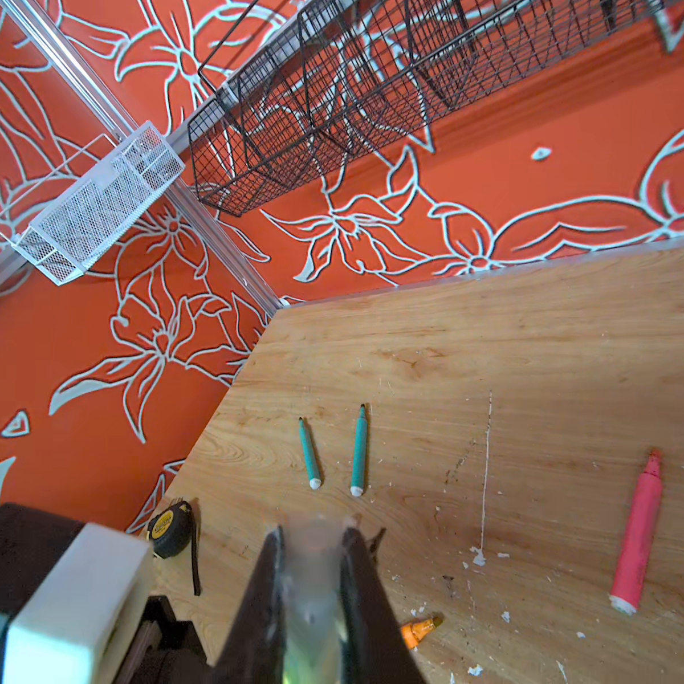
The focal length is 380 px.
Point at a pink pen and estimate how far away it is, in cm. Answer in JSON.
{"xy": [636, 533], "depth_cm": 28.5}
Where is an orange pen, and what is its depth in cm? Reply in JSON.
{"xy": [419, 630], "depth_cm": 32.8}
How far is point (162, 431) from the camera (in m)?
0.763
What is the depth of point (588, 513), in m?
0.321
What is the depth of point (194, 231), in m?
0.839
